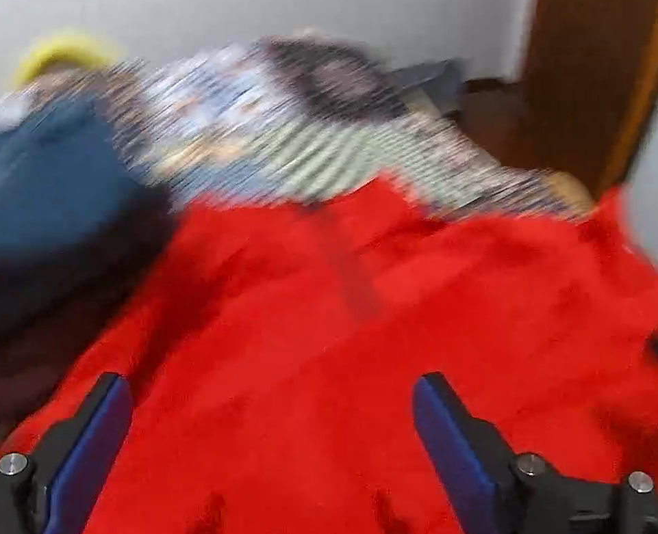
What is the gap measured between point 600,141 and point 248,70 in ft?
5.598

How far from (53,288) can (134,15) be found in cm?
122.0

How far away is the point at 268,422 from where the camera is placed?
25.8 centimetres

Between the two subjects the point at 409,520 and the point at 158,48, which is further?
the point at 158,48

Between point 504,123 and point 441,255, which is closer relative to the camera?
point 441,255

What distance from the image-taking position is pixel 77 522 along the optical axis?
61 mm

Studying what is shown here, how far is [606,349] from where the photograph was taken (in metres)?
0.266

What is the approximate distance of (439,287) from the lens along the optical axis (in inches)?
14.40

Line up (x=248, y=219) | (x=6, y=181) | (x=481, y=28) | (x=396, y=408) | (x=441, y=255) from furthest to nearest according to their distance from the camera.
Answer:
1. (x=481, y=28)
2. (x=441, y=255)
3. (x=248, y=219)
4. (x=396, y=408)
5. (x=6, y=181)

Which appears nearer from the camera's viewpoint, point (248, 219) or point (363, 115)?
point (248, 219)

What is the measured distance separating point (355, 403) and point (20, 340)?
22.2cm

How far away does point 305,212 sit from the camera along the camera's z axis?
0.390 m

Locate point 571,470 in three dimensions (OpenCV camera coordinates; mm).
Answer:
(160, 127, 214)

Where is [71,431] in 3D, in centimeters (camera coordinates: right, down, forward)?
(-5.6, 3.7, 7.5)

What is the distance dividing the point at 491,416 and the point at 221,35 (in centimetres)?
138.1

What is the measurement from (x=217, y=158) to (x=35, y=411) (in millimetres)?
329

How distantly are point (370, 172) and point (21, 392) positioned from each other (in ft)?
1.432

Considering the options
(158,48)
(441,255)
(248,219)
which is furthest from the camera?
(158,48)

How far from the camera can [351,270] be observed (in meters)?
0.358

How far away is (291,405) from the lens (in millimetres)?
268

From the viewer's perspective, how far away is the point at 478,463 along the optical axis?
77 mm

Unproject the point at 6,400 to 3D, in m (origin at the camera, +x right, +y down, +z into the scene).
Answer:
(-0.206, 0.088, 0.203)

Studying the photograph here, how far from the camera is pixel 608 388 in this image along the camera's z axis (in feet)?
0.790
